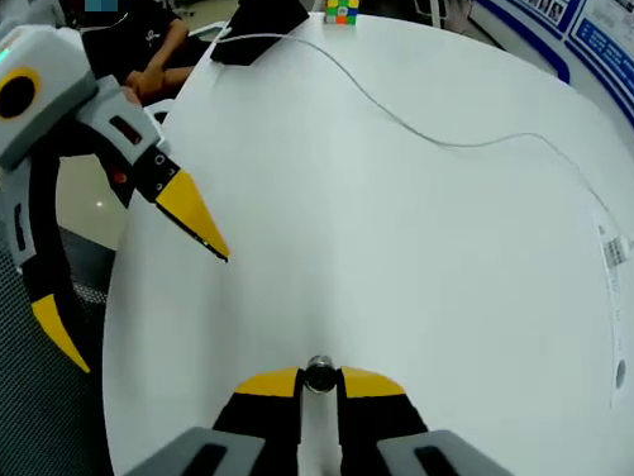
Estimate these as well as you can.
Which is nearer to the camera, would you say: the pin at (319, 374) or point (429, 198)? pin at (319, 374)
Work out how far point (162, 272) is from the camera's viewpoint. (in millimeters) 189
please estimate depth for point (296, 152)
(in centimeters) 23.6
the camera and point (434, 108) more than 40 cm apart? nope
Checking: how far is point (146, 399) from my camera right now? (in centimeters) 14.7
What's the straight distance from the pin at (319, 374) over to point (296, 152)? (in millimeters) 188
